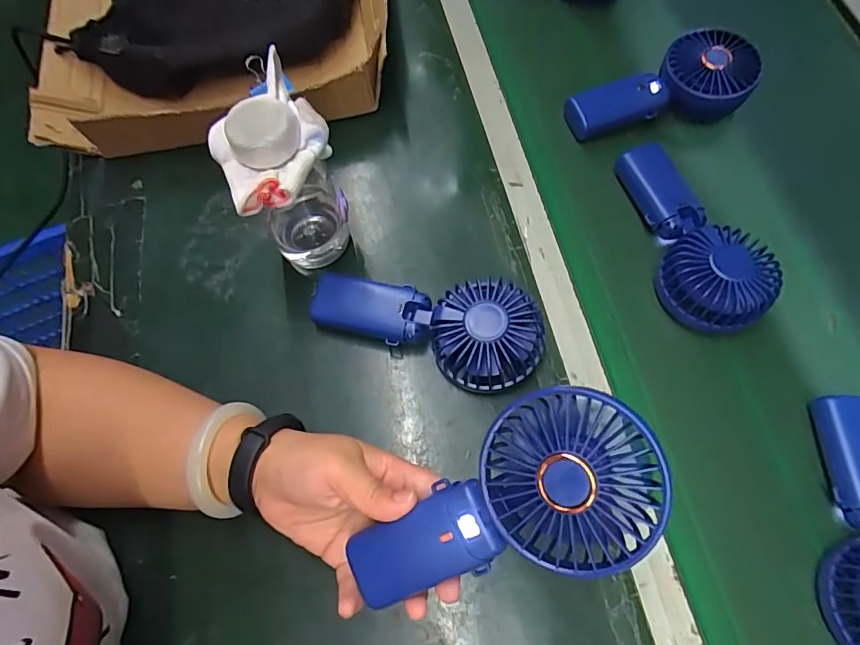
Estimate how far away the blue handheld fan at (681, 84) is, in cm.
48.3
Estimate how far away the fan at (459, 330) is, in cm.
38.3
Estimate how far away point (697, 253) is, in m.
0.402
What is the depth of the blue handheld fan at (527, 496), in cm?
26.0
